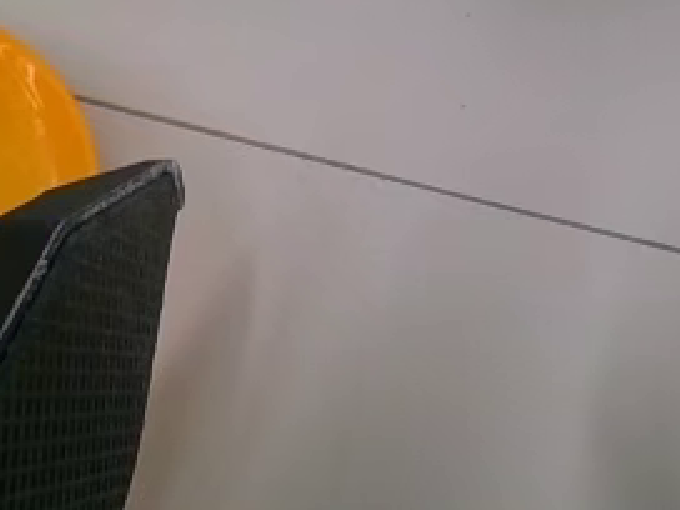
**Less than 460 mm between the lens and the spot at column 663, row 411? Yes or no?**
Yes.

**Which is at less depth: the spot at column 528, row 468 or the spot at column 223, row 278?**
spot at column 528, row 468

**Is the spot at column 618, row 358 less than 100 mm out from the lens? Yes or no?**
No.

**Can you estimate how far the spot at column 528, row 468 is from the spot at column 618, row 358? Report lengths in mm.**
34

